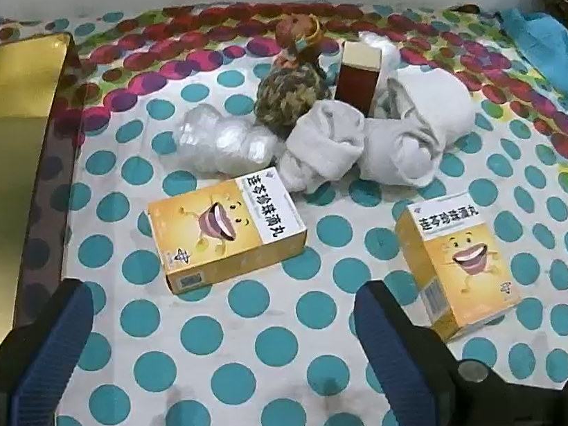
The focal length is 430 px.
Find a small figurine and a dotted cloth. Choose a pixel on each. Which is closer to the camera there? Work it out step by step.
Small figurine: pixel (292, 86), depth: about 29.0 cm
Dotted cloth: pixel (227, 421), depth: about 20.1 cm
Comparison: 20.1 < 29.0
Closer: dotted cloth
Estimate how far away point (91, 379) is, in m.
0.216
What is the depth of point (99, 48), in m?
0.409
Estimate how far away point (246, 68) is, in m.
0.378
